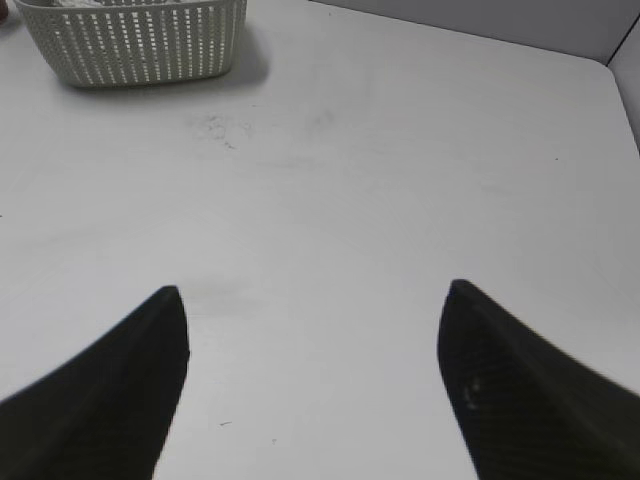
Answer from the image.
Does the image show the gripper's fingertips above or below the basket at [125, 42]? below
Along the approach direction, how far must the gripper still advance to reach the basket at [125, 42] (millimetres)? 373
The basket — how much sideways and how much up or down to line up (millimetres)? left by 164 / up by 36
